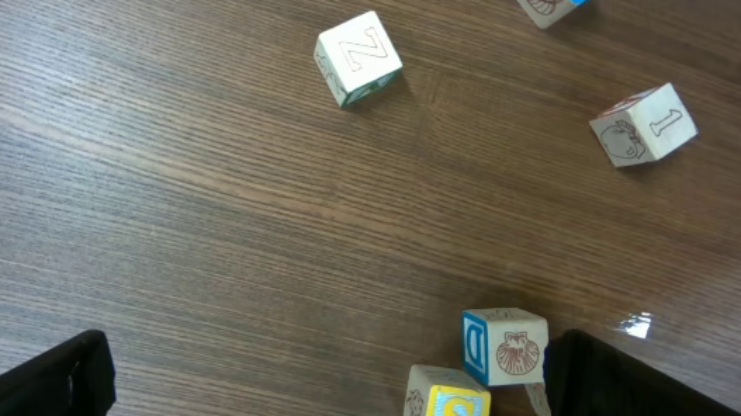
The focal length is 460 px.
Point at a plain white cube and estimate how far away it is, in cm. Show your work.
Pixel: (647, 124)
Opposite edges: (628, 99), (661, 157)
Span in pixels = √((661 - 628)² + (157 - 99)²) = 67 px
Real span ≈ 3.4 cm
Distance = focal length × real span / span in pixels = 460 × 3.4 / 67 = 23.3 cm
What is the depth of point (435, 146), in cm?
24.4
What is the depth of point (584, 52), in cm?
25.9
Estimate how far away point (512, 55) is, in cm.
25.3
